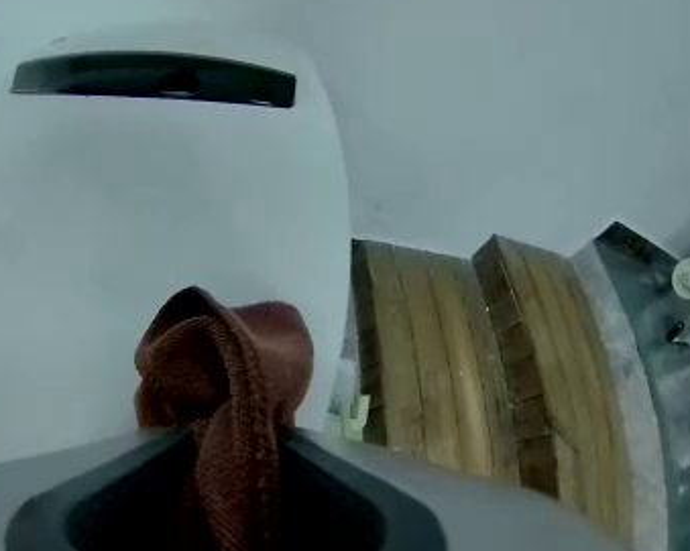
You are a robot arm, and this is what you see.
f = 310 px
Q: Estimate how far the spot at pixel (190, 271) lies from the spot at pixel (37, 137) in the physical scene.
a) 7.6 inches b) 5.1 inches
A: a
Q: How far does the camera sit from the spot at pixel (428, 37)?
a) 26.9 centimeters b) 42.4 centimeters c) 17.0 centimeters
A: b
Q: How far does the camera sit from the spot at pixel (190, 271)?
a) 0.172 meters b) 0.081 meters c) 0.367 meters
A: a
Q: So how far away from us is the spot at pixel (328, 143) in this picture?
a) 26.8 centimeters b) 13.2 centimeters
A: a
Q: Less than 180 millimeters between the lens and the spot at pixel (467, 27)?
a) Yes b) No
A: b
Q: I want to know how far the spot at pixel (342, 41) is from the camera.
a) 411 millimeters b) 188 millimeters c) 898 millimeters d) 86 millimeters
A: a
